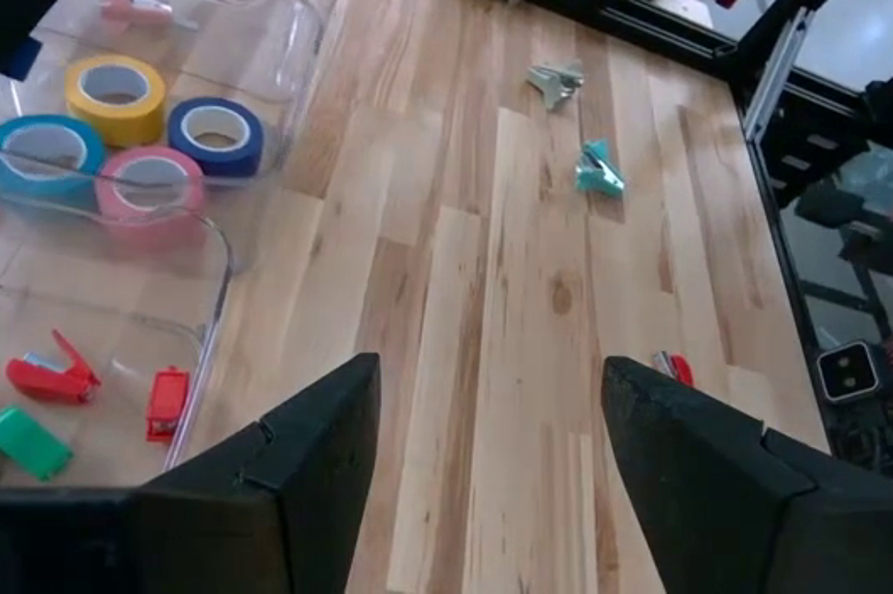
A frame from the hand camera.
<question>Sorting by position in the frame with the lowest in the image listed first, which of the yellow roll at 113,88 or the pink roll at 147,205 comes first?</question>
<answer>The pink roll</answer>
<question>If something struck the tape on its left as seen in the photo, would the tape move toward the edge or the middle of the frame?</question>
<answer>The middle</answer>
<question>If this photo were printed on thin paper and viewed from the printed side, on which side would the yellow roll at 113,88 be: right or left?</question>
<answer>Left</answer>
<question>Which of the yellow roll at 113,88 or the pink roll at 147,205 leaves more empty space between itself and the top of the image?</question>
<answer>The pink roll</answer>
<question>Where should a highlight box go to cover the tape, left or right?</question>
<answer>Left</answer>
